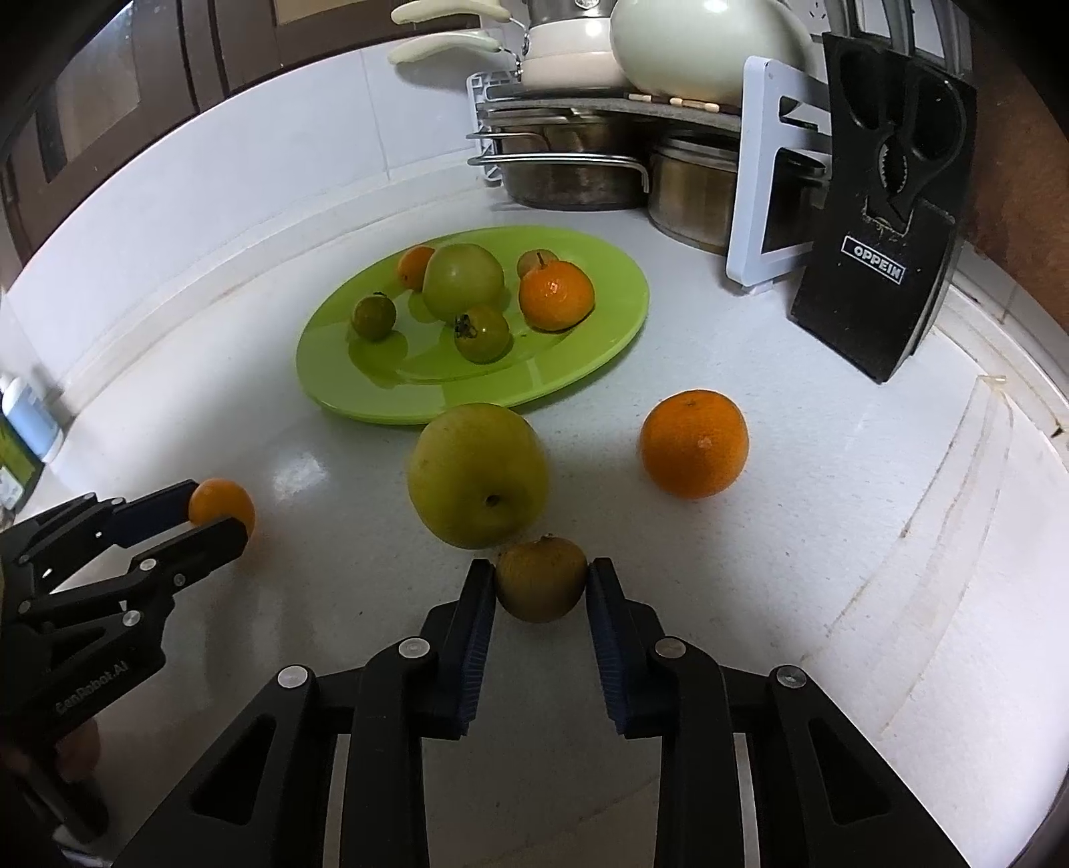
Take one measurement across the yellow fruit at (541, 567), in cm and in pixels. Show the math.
Real span ≈ 2.4 cm
Endpoints: (541, 538), (541, 622)
Apparent span = 622 - 538 = 84 px
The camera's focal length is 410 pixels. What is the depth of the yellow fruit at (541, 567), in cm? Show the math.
Depth = focal length · real span / apparent span = 410 · 2.4 / 84 = 11.7 cm
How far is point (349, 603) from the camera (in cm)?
13.9
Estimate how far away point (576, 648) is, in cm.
12.4
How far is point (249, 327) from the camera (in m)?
0.30
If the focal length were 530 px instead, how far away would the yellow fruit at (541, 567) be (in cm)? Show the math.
Depth = focal length · real span / apparent span = 530 · 2.4 / 84 = 15.1 cm
